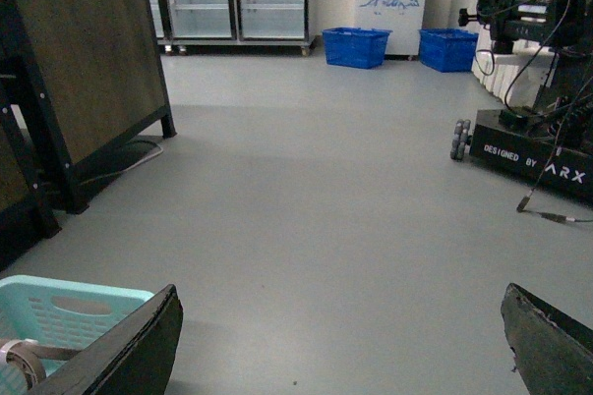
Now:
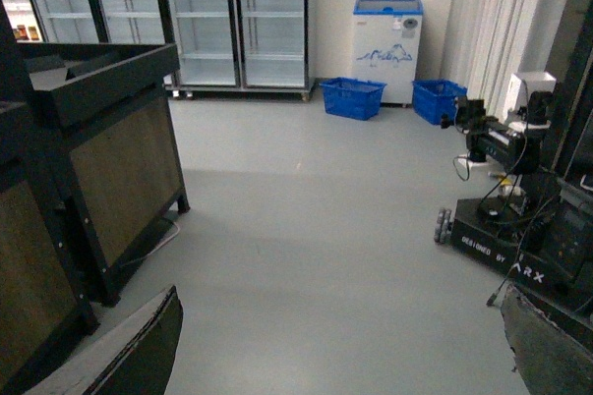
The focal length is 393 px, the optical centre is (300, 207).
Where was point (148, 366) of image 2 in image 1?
on the gripper
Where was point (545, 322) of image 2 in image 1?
on the gripper
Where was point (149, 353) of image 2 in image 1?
on the gripper
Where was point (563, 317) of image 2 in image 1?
on the gripper
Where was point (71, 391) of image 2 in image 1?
on the gripper
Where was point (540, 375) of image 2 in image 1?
on the gripper
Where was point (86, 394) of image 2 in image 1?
on the gripper
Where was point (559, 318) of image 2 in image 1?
on the gripper
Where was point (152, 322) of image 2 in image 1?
on the gripper
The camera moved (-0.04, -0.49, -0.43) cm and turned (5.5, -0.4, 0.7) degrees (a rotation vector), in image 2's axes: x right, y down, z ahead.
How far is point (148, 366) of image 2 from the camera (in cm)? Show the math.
In image 1: it moves with the camera, so can't triangulate
Depth by eye ≈ 8.3 cm
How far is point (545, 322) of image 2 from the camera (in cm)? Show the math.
In image 1: it moves with the camera, so can't triangulate
Depth by eye ≈ 8.3 cm
